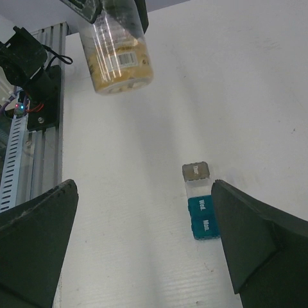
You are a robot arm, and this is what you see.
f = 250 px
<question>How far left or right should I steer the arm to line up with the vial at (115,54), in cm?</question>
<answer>left by 2.2 cm</answer>
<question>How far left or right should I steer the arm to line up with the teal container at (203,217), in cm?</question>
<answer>right by 7.8 cm</answer>
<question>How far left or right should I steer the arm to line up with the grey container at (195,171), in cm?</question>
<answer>right by 7.6 cm</answer>
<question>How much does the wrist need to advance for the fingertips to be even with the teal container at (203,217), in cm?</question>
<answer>about 7.2 cm</answer>
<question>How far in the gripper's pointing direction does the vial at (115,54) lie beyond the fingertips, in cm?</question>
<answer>about 9.1 cm</answer>
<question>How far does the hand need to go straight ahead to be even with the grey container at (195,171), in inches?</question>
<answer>about 5.7 in</answer>
